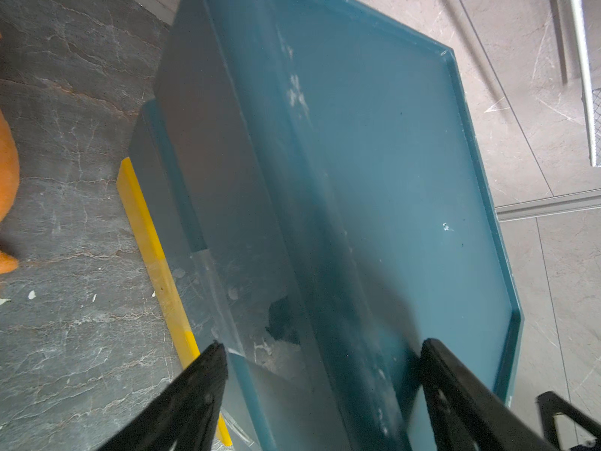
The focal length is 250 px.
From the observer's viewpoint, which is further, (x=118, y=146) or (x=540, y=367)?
(x=540, y=367)

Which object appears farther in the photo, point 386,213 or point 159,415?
point 386,213

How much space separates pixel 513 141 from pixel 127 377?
2.044ft

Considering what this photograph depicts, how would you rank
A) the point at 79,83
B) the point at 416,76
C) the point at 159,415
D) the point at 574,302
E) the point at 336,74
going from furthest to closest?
the point at 574,302, the point at 79,83, the point at 416,76, the point at 336,74, the point at 159,415

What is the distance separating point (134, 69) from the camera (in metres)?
0.255

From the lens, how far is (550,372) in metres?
0.571

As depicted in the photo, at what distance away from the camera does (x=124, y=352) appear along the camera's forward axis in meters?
0.223

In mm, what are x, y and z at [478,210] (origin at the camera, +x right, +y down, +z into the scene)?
(128, -10, 169)

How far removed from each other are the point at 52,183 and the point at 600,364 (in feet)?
3.152

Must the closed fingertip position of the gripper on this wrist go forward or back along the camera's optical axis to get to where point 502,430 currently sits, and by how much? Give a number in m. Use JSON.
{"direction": "back", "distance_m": 0.042}

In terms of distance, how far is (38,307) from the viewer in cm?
19.9

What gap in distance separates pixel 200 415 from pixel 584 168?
75.0 centimetres

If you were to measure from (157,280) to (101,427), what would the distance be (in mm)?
103

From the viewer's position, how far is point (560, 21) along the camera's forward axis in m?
0.240

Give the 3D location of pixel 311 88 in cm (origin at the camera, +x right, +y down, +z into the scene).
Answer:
(0.4, -4.1, 8.0)

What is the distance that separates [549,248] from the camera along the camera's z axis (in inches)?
24.11

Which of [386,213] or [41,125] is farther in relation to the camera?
[41,125]

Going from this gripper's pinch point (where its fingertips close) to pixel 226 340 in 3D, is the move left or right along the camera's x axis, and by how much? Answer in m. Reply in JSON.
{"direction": "left", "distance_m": 0.042}

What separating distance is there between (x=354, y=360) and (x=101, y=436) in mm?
242

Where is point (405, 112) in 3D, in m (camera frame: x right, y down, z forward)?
(0.053, -0.053, 0.119)

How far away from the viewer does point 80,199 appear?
0.219 metres

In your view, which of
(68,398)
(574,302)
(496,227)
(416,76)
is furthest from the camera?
(574,302)

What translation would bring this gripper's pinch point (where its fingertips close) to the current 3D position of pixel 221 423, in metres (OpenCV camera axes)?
(-0.063, 0.083, 0.091)

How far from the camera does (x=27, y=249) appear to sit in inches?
7.84

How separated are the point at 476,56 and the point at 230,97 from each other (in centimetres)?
37.3

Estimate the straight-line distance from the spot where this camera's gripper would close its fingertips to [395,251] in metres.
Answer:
0.047

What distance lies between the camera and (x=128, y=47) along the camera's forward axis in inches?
10.03
